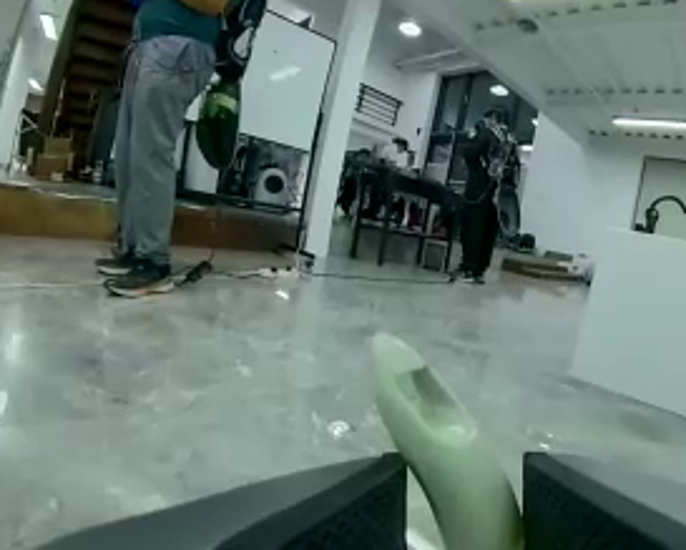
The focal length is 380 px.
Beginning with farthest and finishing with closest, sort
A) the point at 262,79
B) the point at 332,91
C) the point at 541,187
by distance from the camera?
the point at 541,187
the point at 332,91
the point at 262,79

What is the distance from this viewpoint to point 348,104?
312.7 centimetres

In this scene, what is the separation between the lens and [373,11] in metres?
3.022

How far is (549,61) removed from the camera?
3.798m

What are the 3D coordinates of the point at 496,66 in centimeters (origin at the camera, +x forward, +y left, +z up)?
(398.9, -172.7, 258.4)

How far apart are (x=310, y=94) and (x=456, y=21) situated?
2179 millimetres

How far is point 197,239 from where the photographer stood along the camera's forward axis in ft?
9.208

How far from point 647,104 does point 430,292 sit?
4150 millimetres

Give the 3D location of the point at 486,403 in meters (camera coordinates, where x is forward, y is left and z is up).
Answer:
(0.918, -0.364, -0.345)

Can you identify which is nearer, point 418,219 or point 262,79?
point 262,79

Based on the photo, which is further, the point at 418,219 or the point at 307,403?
the point at 418,219

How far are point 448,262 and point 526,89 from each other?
2691mm

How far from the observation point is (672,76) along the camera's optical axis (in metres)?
2.968

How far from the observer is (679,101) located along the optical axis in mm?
3202

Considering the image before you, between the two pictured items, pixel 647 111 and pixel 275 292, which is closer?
pixel 275 292

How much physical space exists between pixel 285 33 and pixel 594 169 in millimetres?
4485

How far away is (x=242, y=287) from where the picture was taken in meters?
1.833

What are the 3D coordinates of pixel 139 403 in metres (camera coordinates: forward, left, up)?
(0.756, 0.423, -0.253)

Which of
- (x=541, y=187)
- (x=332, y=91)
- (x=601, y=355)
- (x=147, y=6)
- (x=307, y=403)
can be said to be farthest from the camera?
(x=541, y=187)

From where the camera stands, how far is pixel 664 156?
4.069 metres

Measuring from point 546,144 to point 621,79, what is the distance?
159.8 centimetres

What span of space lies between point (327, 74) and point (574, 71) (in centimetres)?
324.1

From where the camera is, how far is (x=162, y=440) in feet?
2.137
